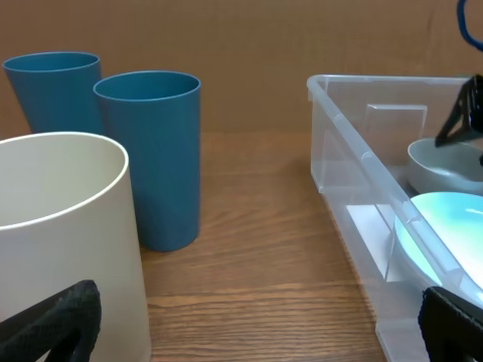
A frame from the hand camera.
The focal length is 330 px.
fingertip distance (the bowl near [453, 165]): 428 millimeters
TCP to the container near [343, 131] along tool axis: 212 millimeters
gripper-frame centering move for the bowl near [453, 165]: Right 254 millimeters and down 99 millimeters
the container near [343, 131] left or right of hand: Right
